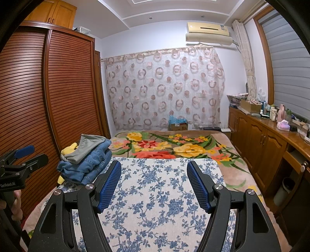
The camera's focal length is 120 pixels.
[request] How far into the scene is pixel 174,178, counting from the camera?
[1] 0.42 m [2] 0.14 m [3] 0.08 m [4] 0.24 m
[reply] [1] 0.42 m
[request] Where along the depth axis is pixel 187,220, counting from the camera?
[1] 0.25 m [2] 0.15 m
[reply] [1] 0.25 m
[request] In this image, is pixel 145,46 over 1.1 m away from the camera?
[1] No [2] Yes
[reply] [2] Yes
